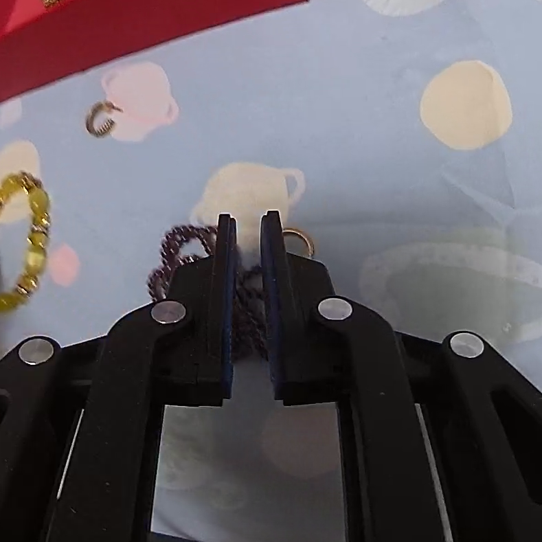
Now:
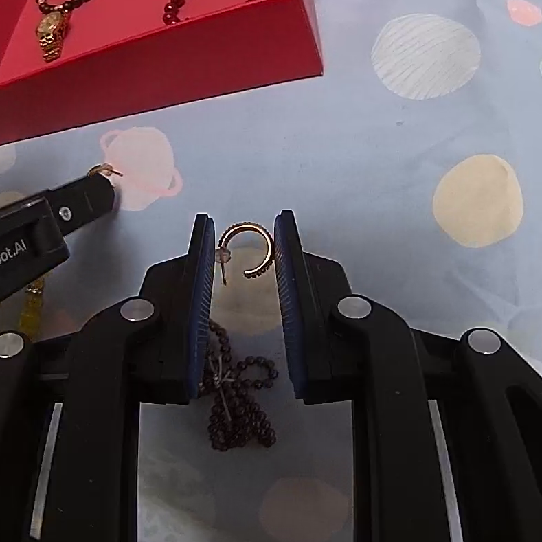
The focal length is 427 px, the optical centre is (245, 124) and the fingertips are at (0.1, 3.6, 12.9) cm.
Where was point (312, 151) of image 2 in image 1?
[301, 70]
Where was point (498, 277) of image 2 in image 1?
[491, 179]
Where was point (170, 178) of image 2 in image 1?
[167, 107]
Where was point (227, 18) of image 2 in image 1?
out of view
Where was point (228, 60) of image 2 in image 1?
out of view
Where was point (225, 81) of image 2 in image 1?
[217, 13]
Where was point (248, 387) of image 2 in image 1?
[252, 297]
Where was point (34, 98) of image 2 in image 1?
[39, 48]
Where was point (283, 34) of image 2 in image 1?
out of view
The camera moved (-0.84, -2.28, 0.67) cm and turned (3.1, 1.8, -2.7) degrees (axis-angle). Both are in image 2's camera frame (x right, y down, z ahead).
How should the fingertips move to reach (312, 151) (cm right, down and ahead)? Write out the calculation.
In image 1: (301, 70)
Lens distortion: small
Without the rotation = (301, 70) rotated by (-3.1, -1.8, 2.7) degrees = (289, 96)
Disparity in y = 96 - 151 = -55 px
Pixels from centre = 96 - 124 = -28 px
Depth = (focal length * move down - pixels from centre * move ahead) / disparity = (427 * (-2.28) - (-28) * 0.67) / (-55) = (-973.56 - (-18.76)) / (-55) = -954.8 / (-55) = 17.4 cm
Right of the camera = (x - centre x) * depth / focal length = (312 - 245) * 17.4 / 427 = 2.7 cm
Down from the camera = (y - centre y) * depth / focal length = (151 - 124) * 17.4 / 427 = 1.1 cm
Offset = (right, down, depth) - fingertips = (2.7, 1.1, 17.4) - (0.1, 3.6, 12.9) = (2.6, -2.5, 4.5) cm
Between the fingers? no
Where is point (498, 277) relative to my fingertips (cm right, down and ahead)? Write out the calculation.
In image 1: (491, 179)
Lens distortion: too large to triangulate
Depth ~ 11.9 cm
Right of the camera ~ 8.6 cm
Down from the camera ~ 5.2 cm
Offset = (right, down, depth) - fingertips = (8.6, 5.2, 11.9) - (0.1, 3.6, 12.9) = (8.5, 1.6, -1.0) cm
Between the fingers? no
